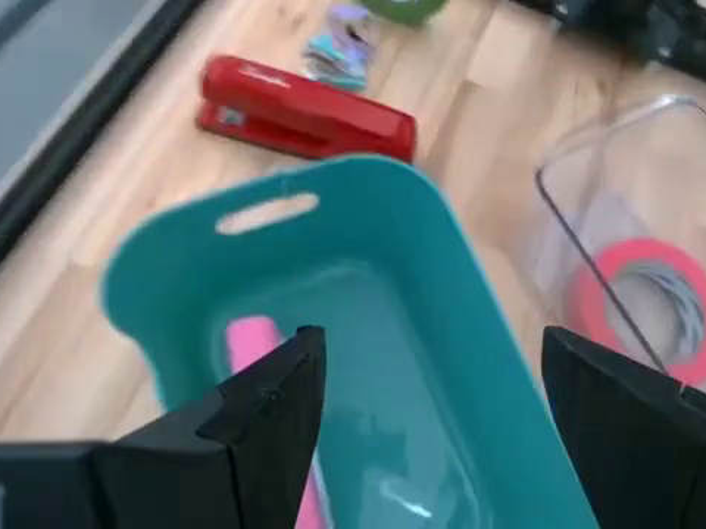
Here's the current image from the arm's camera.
Can you tell whether the red stapler is broader than 0.14 m? No.
What's the distance to the red stapler from the camera position in m? 0.356 m.
What's your best estimate of how long the red stapler is in m? 0.164 m.
